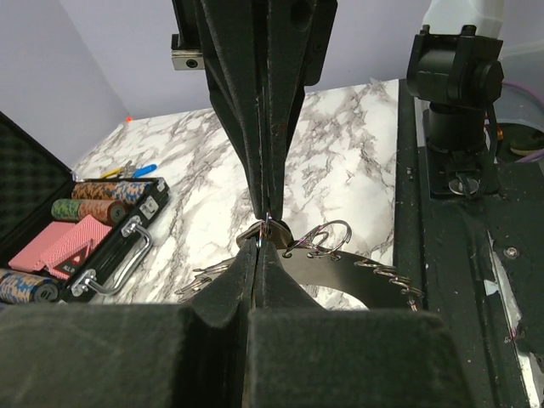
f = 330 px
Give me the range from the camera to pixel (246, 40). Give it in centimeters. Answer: 12.0 cm from the camera.
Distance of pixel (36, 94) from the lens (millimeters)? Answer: Approximately 708 mm.
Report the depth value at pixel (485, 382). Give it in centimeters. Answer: Estimated at 24.2 cm.
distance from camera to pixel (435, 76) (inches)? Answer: Roughly 13.8 in from the viewpoint.
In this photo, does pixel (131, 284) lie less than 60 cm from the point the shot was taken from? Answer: Yes.
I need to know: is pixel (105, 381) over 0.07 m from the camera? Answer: No.
